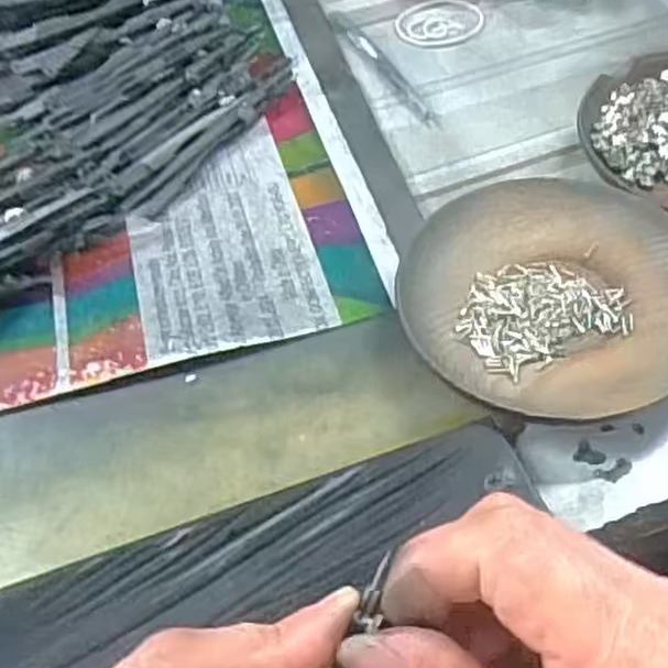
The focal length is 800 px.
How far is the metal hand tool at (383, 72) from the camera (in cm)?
40.6
